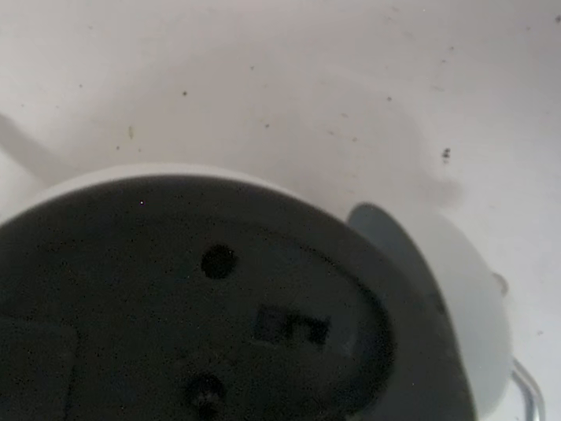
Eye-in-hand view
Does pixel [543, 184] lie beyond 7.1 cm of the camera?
Yep.
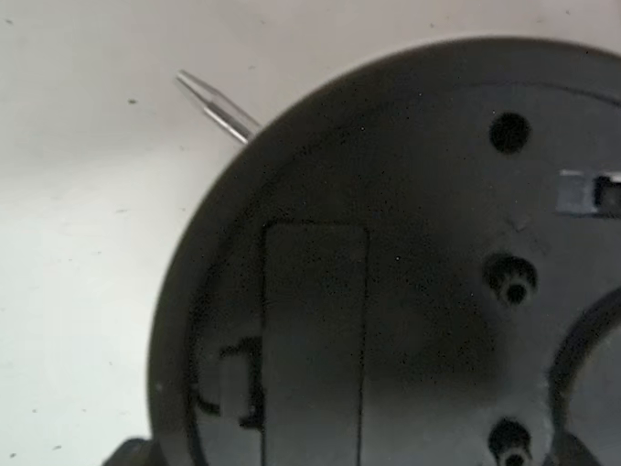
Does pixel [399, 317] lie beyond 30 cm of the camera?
Nope.
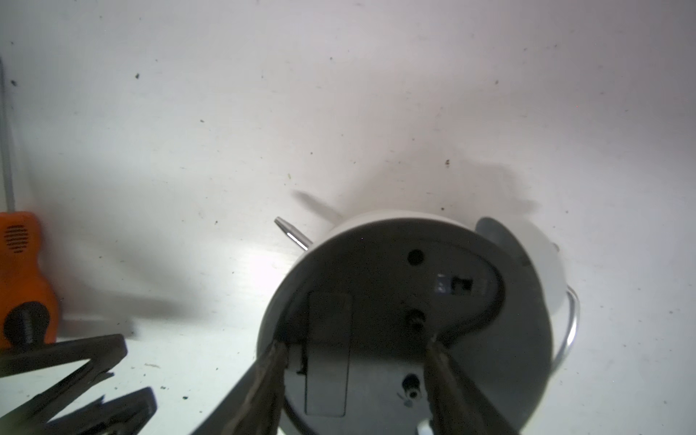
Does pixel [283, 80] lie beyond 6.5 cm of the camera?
Yep.
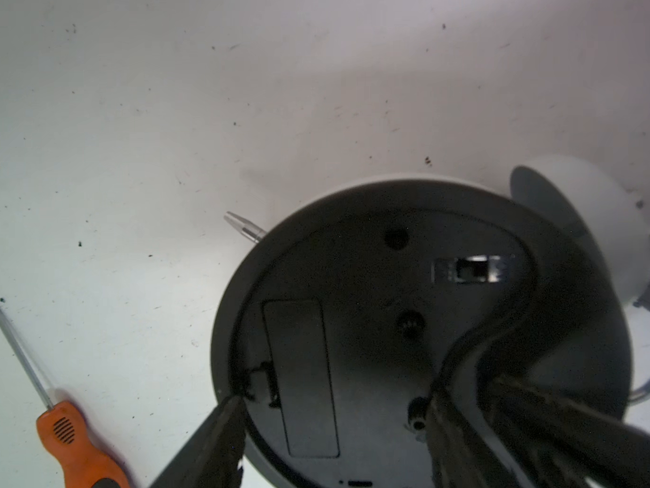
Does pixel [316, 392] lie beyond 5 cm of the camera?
Yep.
